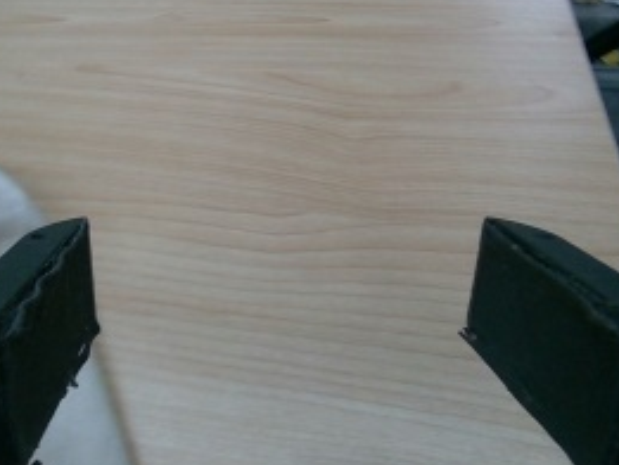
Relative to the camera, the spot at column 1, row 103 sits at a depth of 27.0 cm.
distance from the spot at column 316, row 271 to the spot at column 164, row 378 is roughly 6.8 cm
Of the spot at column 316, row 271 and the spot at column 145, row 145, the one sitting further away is the spot at column 145, row 145.
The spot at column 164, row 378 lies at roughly 17.4 cm from the camera.
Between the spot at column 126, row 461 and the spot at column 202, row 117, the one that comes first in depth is the spot at column 126, row 461.
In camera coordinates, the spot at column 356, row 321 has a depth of 18.8 cm.
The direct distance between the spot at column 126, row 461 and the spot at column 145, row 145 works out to 14.7 cm.
